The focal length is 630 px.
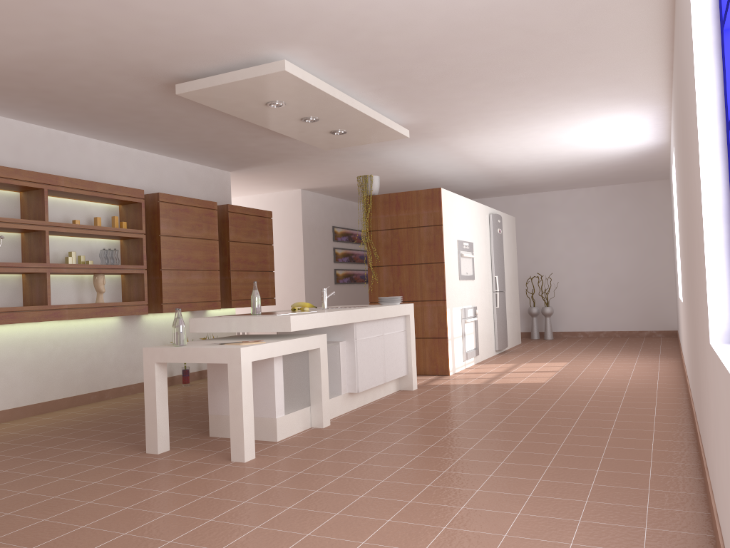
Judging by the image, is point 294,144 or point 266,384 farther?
point 294,144

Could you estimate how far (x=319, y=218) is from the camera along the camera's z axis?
996 cm

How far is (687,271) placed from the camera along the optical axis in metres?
3.98

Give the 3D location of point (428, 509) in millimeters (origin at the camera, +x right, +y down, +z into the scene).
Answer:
(267, 998, 2679)

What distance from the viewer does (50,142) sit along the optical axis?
18.4 feet

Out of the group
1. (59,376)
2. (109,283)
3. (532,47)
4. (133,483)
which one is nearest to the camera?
(133,483)

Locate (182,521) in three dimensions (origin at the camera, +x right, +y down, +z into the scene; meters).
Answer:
(-0.77, 1.04, 2.66)

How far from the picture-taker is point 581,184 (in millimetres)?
10191

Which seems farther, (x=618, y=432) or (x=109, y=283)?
(x=109, y=283)

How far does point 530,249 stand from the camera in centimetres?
1097

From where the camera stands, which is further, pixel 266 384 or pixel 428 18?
pixel 266 384

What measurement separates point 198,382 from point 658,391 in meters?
4.65

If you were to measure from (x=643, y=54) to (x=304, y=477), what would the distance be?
3609 mm

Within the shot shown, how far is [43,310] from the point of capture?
5.08 meters

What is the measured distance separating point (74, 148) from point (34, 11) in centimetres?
266

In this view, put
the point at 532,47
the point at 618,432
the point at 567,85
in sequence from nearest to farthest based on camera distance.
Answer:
the point at 618,432 → the point at 532,47 → the point at 567,85

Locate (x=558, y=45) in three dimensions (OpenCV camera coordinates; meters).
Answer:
(1.28, -1.51, 4.17)

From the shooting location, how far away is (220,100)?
458 cm

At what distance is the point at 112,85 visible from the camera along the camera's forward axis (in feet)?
15.1

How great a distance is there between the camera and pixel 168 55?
4.05 m

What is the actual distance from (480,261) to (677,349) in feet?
9.22

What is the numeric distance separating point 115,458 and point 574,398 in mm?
3443

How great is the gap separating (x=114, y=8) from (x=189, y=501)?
256 centimetres
